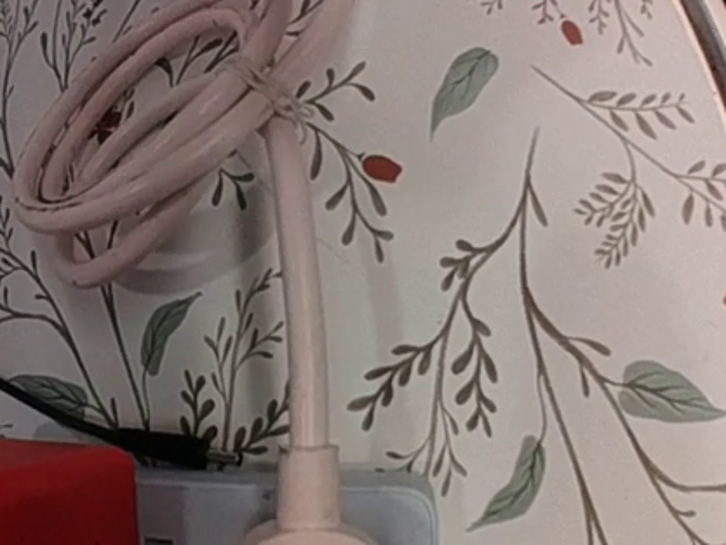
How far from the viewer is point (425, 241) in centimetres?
15.4

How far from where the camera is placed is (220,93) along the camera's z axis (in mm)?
123

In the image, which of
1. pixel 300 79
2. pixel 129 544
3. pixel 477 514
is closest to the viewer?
pixel 129 544

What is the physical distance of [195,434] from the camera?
0.506 ft

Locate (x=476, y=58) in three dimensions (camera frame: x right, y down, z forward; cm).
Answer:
(3.3, -6.0, 16.0)

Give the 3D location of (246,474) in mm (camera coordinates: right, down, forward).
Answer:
(-28, 49, 137)

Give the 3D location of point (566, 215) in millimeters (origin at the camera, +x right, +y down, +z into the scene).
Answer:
(54, -15, 150)

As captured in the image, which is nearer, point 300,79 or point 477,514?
point 477,514

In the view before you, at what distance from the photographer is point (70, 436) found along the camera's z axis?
0.520 ft

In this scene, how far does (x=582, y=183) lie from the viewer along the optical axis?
151 mm

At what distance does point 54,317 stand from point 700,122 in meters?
0.20

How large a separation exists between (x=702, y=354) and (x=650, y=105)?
6.9 cm

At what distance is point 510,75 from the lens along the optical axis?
6.20 inches

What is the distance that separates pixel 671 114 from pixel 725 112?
0.73 inches

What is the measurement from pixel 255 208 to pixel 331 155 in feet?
0.08

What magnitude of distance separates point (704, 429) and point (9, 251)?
21.5cm

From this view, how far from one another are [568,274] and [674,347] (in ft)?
0.11

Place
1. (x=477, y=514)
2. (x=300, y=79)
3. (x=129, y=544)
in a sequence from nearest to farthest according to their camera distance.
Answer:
(x=129, y=544)
(x=477, y=514)
(x=300, y=79)

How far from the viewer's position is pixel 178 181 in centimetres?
12.0

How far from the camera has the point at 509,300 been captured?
0.15 metres

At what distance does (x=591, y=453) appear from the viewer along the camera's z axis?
0.458 feet
